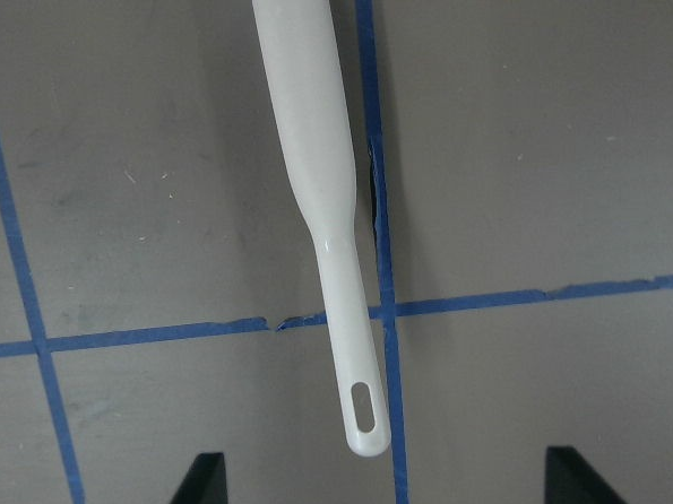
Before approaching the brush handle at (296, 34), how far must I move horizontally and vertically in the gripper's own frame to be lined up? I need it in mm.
It's 37 millimeters to the left and 168 millimeters up in the gripper's frame.
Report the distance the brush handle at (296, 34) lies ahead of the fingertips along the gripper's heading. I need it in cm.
Still 13 centimeters.
